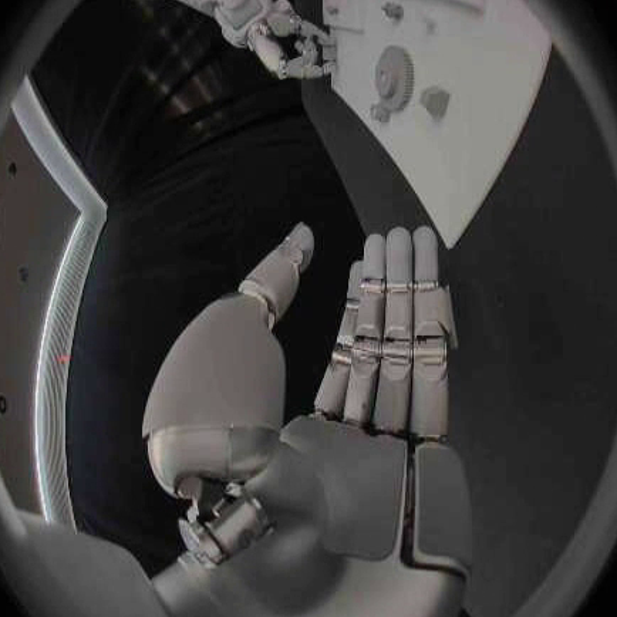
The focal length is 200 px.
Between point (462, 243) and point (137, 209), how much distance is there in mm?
1757

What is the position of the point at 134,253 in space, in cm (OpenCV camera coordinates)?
(-103.5, -26.1, 85.9)

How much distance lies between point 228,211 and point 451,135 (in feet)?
3.311

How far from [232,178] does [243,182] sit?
11.5 centimetres

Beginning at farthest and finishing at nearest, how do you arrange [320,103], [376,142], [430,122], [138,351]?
[138,351], [320,103], [376,142], [430,122]

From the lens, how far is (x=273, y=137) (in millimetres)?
1208

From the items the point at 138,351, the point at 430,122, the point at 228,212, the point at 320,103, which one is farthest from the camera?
the point at 228,212

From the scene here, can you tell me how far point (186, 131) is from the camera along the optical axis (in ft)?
3.973

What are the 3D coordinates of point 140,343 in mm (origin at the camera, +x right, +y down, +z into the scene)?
(-726, 122, 645)

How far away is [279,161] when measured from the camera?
1058 mm

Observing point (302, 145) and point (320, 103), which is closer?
point (320, 103)

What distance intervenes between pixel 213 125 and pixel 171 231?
37.46 inches

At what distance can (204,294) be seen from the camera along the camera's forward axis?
72.0cm

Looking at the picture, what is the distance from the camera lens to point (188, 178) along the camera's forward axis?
43.50 inches

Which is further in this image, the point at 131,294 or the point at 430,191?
the point at 131,294

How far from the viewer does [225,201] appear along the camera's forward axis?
0.953m

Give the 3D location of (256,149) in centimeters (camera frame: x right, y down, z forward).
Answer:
(-35.4, -87.5, 114.1)

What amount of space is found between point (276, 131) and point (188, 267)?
3.596ft

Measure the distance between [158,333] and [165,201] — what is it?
841 millimetres

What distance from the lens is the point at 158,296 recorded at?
2.414 ft

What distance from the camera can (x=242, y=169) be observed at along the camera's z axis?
3.443 ft

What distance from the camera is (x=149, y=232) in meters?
0.923
